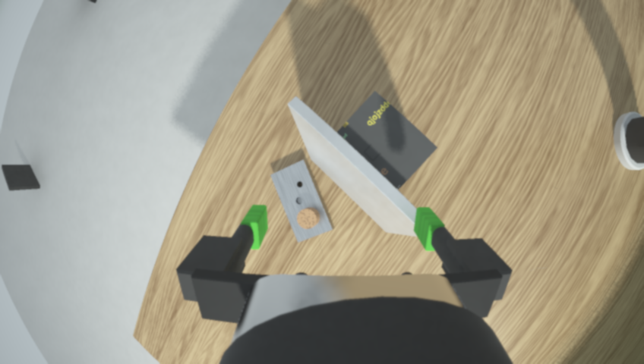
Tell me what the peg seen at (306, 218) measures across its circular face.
2.6 cm
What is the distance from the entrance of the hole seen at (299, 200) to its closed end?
0.6 cm
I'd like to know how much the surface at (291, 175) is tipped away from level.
0°
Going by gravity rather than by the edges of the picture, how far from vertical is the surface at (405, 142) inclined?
90°
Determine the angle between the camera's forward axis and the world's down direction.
14°
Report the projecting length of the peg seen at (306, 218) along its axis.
1.7 cm
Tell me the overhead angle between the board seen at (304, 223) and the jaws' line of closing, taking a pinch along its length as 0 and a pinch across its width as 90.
66°
